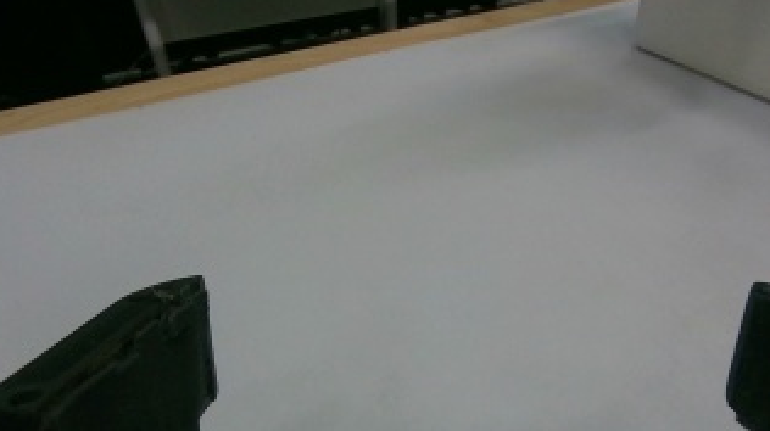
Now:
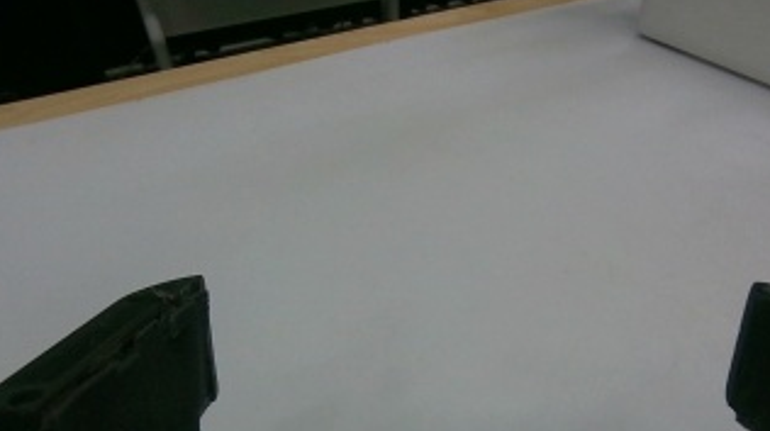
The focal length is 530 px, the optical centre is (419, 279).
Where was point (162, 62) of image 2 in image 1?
[160, 68]
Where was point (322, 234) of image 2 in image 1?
[321, 241]
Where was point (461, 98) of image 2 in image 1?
[460, 107]
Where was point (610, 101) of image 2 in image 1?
[606, 111]
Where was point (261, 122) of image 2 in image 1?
[261, 129]
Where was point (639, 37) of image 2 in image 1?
[637, 50]
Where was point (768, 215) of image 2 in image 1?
[762, 225]
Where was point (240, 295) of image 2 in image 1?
[239, 301]
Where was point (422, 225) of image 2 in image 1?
[421, 232]
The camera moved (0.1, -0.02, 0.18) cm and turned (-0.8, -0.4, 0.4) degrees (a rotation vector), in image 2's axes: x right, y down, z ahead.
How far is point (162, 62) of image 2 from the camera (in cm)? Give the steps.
Same point in image 1: (160, 68)
Lens distortion: small
Corrected for the turn = (160, 68) rotated by (0.8, 0.4, -0.4) degrees = (162, 62)
Shift in x = 162 - 162 = 0 px, too small to triangulate
Depth by eye ≈ 149.2 cm
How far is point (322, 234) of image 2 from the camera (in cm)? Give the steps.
Same point in image 1: (321, 241)
Lens distortion: small
Corrected for the turn = (321, 241) rotated by (0.8, 0.4, -0.4) degrees = (324, 234)
Shift in x = 324 - 322 = 2 px, too small to triangulate
Depth by eye ≈ 25.0 cm
